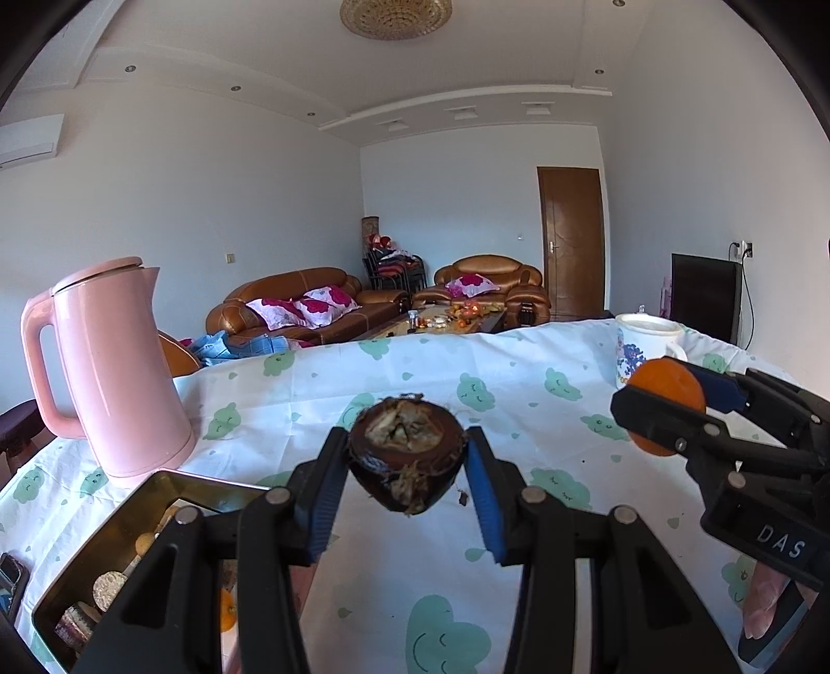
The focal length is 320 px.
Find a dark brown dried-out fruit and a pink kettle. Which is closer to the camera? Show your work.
Dark brown dried-out fruit: pixel (404, 443), depth: about 10.1 cm
Pink kettle: pixel (139, 412), depth: about 23.4 cm
Compare the depths: 10.1 < 23.4
Closer to the camera: dark brown dried-out fruit
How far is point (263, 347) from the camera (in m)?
1.46
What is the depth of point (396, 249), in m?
4.30
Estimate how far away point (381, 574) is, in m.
0.16
